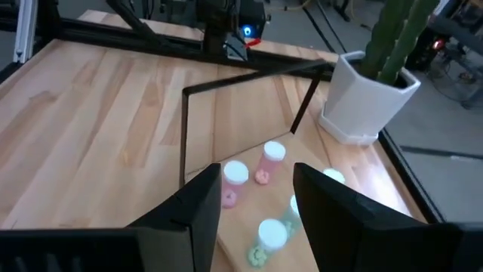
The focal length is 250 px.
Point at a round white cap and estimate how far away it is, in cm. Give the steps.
Pixel: (274, 149)
Opposite edges: (264, 151), (285, 151)
Size in pixels = 285 - 264 = 21 px
Physical size ~ 2.5 cm
Distance = focal length * physical size / size in pixels = 250 * 2.5 / 21 = 29.8 cm
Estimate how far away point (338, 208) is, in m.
0.071
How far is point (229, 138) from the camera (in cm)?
43.5
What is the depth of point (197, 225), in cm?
6.2
